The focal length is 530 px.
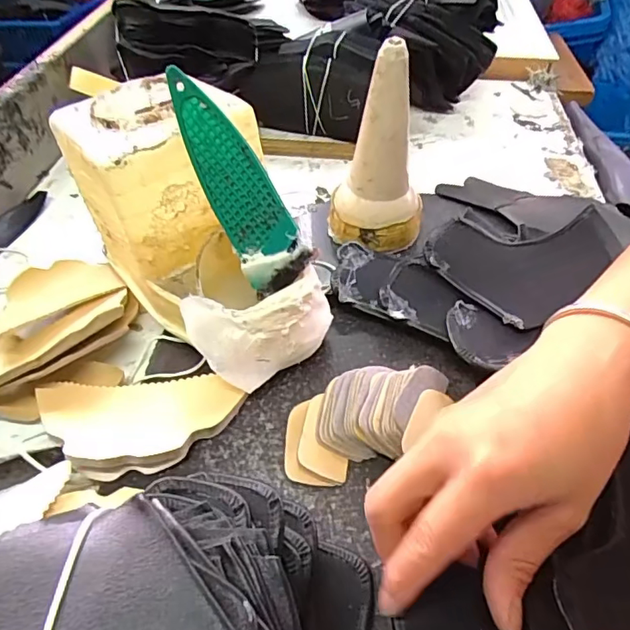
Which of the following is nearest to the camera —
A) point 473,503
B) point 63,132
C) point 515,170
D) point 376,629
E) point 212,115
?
point 473,503

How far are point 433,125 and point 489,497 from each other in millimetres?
482

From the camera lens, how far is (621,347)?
0.228m

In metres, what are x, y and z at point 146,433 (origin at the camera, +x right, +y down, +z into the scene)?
(-0.091, 0.064, 0.285)

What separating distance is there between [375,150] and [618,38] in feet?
6.734

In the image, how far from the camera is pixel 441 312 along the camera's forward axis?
13.40 inches

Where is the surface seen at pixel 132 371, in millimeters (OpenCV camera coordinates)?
(-123, 38, 354)

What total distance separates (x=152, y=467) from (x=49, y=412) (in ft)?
0.249

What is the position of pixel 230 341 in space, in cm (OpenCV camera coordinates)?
(-4.8, 1.5, 29.5)

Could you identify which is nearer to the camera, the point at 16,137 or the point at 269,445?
the point at 269,445

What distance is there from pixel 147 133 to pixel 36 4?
7.323 ft

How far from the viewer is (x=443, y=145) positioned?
560 mm

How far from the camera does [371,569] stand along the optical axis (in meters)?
0.250

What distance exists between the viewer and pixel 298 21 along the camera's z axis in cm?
81.0

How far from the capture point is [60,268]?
0.397 m

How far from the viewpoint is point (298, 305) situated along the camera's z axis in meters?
0.297

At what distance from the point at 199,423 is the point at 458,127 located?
1.497ft

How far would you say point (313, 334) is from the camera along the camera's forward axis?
1.044 ft

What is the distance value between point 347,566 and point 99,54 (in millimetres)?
597

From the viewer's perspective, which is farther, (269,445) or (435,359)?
(435,359)

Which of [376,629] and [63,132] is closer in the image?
[376,629]

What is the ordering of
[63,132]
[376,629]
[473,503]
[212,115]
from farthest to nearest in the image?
[63,132]
[212,115]
[376,629]
[473,503]

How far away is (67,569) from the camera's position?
173 millimetres
